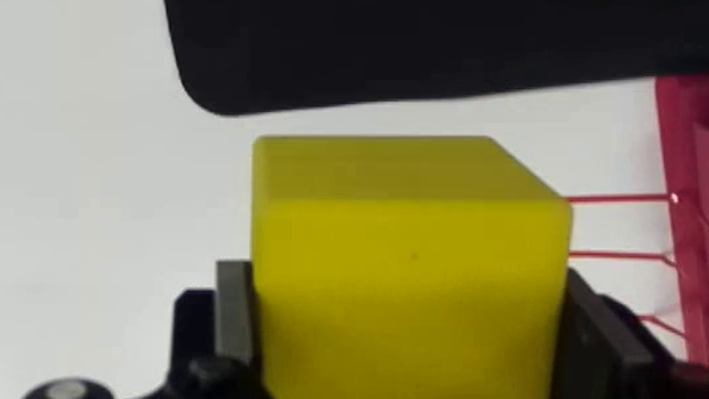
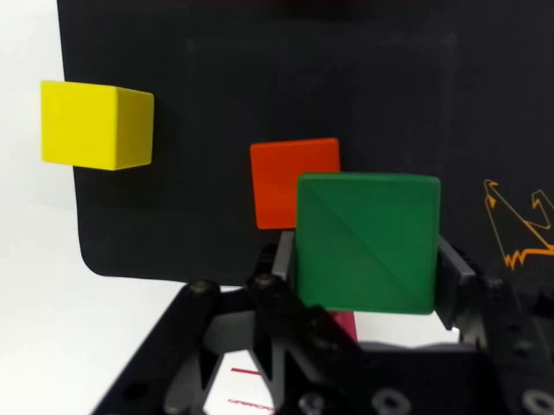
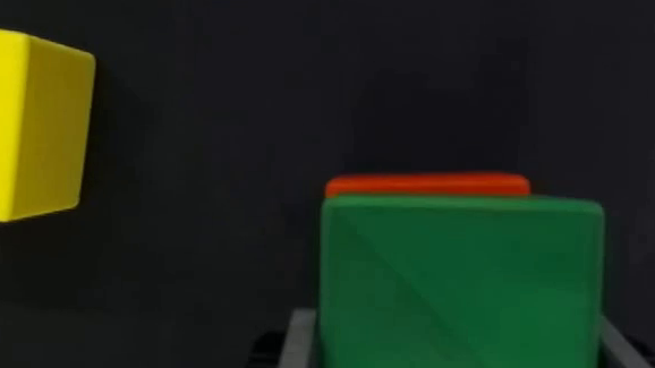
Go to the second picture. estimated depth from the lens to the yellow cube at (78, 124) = 253 millimetres
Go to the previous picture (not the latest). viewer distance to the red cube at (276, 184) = 240 millimetres
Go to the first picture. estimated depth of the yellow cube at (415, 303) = 159 millimetres
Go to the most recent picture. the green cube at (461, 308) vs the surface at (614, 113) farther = The surface at (614, 113)
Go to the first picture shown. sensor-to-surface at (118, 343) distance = 408 millimetres
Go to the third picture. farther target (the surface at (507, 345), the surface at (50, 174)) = The surface at (50, 174)
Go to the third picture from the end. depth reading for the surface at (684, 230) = 376 millimetres
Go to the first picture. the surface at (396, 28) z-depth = 339 millimetres
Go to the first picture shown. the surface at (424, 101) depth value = 354 millimetres
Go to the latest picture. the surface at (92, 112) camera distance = 267 millimetres
